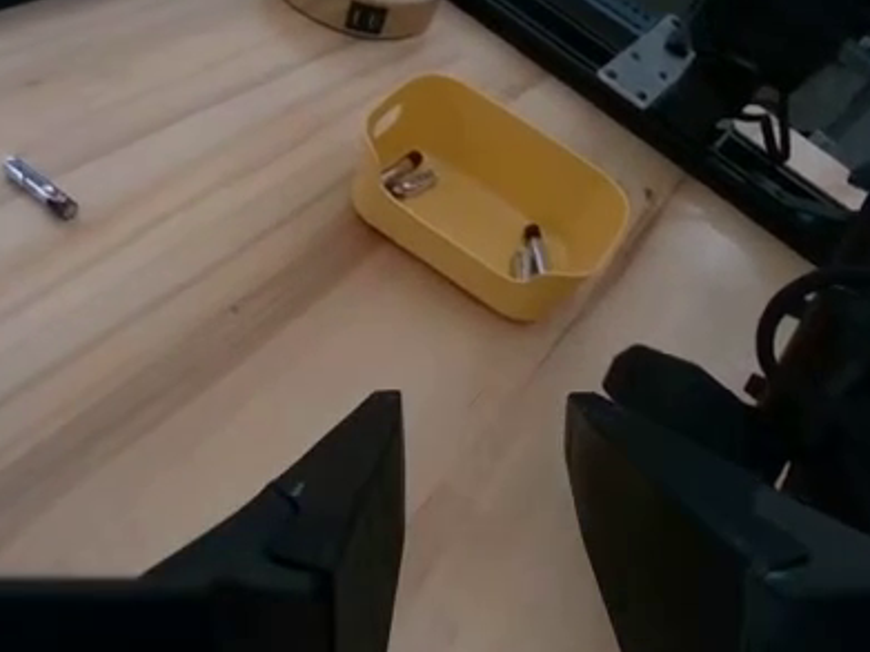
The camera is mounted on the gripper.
Query: If an object at the centre and the copper-tipped battery at (21, 172) were listed from left to right, would the copper-tipped battery at (21, 172) be listed after or before the centre object?
Result: before
Query: Where would you grab the copper-tipped battery at (21, 172), its left or right side, to pull it in toward the middle of the image?
Result: right
